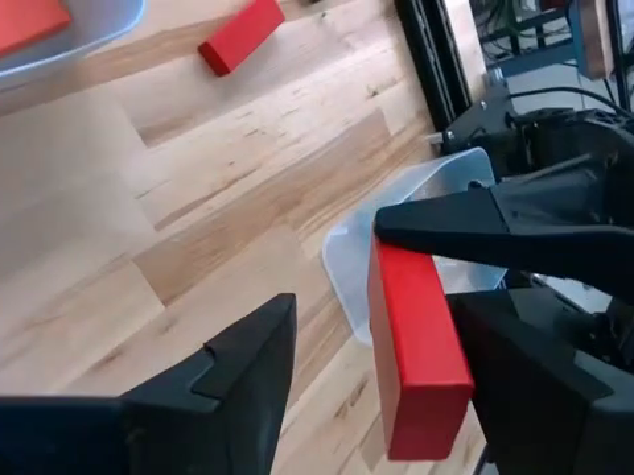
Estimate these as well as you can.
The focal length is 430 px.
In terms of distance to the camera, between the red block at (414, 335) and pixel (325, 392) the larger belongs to pixel (325, 392).
